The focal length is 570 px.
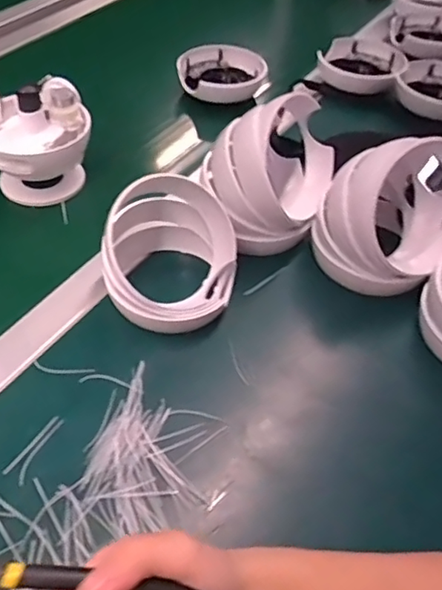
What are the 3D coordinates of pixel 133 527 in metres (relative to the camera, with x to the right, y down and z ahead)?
(-0.058, 0.153, 0.377)

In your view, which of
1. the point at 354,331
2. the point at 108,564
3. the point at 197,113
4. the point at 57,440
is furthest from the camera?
the point at 197,113

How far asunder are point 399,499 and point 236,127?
336 mm

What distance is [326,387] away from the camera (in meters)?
0.464

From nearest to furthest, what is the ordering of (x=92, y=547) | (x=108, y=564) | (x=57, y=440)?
(x=108, y=564), (x=92, y=547), (x=57, y=440)

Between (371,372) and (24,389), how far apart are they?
0.280m

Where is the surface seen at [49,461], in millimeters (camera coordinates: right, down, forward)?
(-123, 119, 400)

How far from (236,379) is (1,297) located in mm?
682

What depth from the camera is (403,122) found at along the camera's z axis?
2.561 ft

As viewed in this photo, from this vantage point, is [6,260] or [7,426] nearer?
[7,426]

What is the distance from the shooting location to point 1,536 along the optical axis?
1.191 ft

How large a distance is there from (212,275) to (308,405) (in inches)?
5.56

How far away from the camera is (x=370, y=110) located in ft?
2.595

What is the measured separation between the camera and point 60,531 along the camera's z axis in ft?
1.212

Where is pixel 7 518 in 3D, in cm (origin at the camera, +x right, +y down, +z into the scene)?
(-14.2, 14.8, 37.1)

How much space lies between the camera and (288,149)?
668 millimetres

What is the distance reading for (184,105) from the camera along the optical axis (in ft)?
2.486

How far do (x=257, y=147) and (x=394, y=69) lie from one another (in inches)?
16.37

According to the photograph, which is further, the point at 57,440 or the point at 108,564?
the point at 57,440

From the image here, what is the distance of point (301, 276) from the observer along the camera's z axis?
55.9 cm

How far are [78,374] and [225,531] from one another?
6.31 inches

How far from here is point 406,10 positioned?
0.951 meters

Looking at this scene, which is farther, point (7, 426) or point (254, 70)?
point (254, 70)
